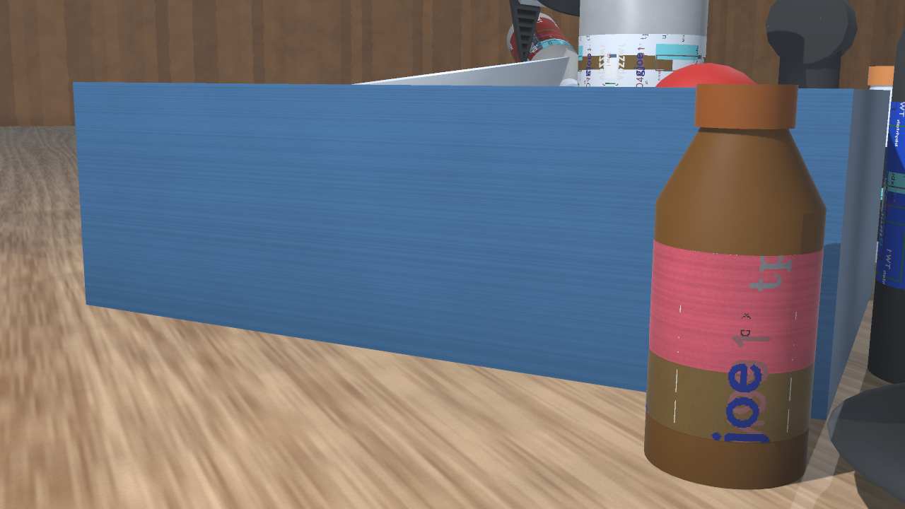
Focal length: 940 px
Of the bottle at (735, 296) and the spot at pixel (121, 238), the more distant from the viewpoint is the spot at pixel (121, 238).
Along the camera's viewing axis, the spot at pixel (16, 175) is 123 cm out.
Of the two, the spot at pixel (327, 78) and the spot at pixel (288, 175), the farther is the spot at pixel (327, 78).
The straight-line distance between the bottle at (735, 296) and the spot at pixel (425, 494) is 11 cm.
Of the spot at pixel (425, 494) and the spot at pixel (894, 329), the camera is farther from the spot at pixel (894, 329).
The z-distance from the camera to the spot at pixel (865, 338) is 46 cm.
The Euclidean distance from the spot at pixel (894, 329) to the spot at pixel (16, 175) measures 114 cm.
The straight-line distance between the spot at pixel (121, 238) and the spot at pixel (865, 338) is 38 cm.
